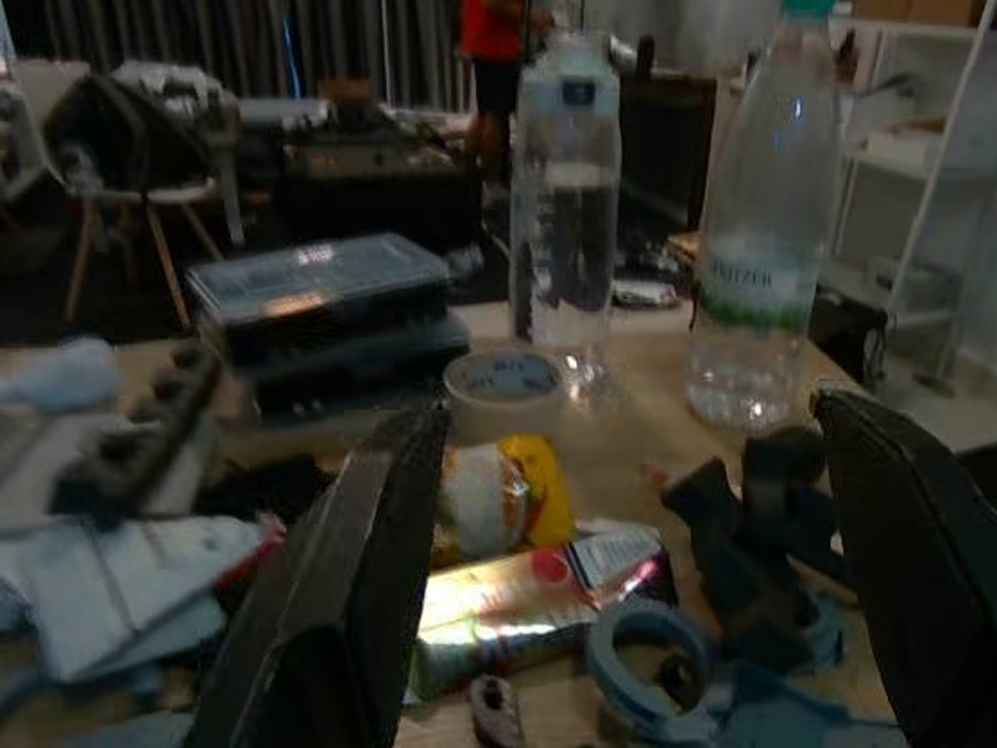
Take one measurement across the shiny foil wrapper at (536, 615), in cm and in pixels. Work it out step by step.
Physical size ≈ 4.5 cm
Edge pixels: (517, 556), (550, 656)
Size in the image = √((550 - 517)² + (656 - 556)²) = 105 px
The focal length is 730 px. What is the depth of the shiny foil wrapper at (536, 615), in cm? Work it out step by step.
Depth = focal length × physical size / size in the image = 730 × 4.5 / 105 = 31.3 cm
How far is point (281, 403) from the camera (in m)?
0.486
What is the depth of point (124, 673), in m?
0.274
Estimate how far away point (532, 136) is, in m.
0.479
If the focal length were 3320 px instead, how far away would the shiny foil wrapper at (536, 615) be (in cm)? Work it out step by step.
Depth = focal length × physical size / size in the image = 3320 × 4.5 / 105 = 142.3 cm
